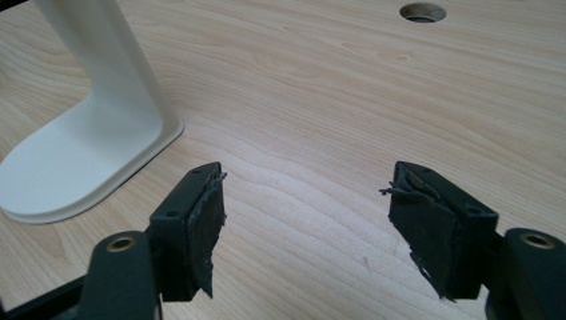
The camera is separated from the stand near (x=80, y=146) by 22.4 centimeters.
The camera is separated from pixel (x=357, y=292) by 15.0 centimeters.
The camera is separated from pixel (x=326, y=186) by 19.4 centimeters.
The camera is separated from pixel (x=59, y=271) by 17.3 centimeters.
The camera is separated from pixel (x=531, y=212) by 17.1 centimeters.
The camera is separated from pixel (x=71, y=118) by 24.8 centimeters.
